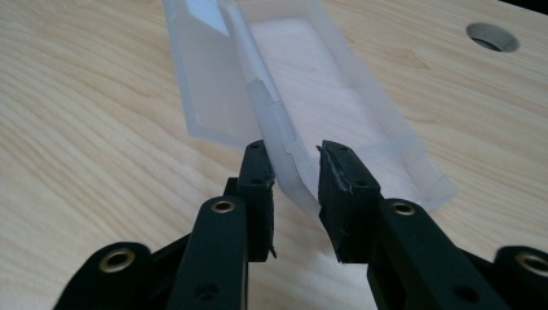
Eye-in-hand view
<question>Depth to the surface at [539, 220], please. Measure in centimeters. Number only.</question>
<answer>16.7</answer>
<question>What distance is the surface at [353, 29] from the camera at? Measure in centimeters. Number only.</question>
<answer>26.5</answer>
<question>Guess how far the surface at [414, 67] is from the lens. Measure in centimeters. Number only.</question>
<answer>24.0</answer>
